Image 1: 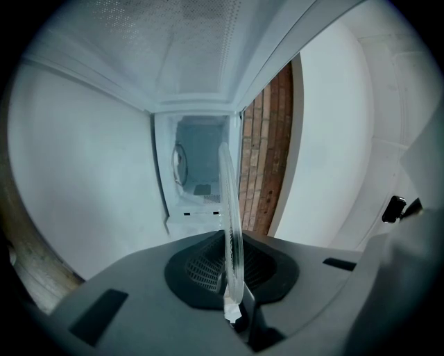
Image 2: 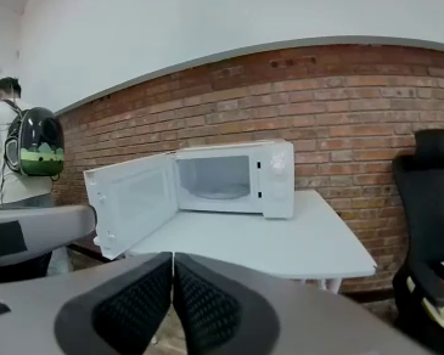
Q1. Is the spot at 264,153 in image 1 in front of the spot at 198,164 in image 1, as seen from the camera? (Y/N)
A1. N

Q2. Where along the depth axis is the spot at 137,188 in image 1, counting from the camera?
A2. 23.2 centimeters

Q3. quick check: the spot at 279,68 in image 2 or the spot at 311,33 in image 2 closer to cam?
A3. the spot at 311,33 in image 2

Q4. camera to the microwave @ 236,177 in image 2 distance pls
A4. 94.0 centimeters

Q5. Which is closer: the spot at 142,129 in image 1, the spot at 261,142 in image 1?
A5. the spot at 142,129 in image 1

